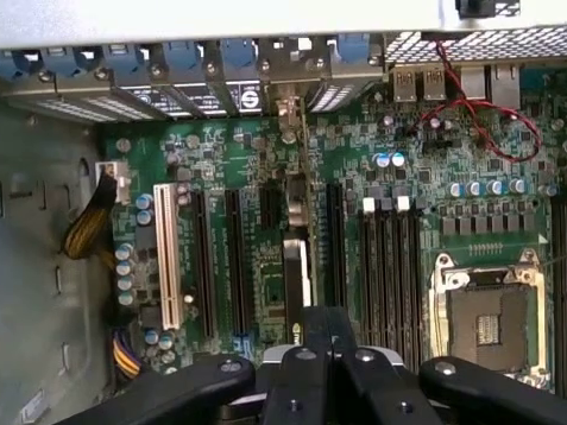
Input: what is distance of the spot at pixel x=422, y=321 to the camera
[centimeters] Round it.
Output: The camera is 29 centimeters from the spot at pixel x=422, y=321.
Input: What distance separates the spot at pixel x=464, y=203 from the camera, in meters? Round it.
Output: The spot at pixel x=464, y=203 sits about 0.29 meters away.
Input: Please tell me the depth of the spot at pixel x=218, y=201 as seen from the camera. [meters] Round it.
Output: About 0.29 meters.
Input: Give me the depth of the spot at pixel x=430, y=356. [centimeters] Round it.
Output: The depth is 30 centimeters.
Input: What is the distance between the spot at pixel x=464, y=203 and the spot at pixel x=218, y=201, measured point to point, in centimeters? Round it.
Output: approx 15 centimeters
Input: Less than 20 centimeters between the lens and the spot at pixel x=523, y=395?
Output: Yes
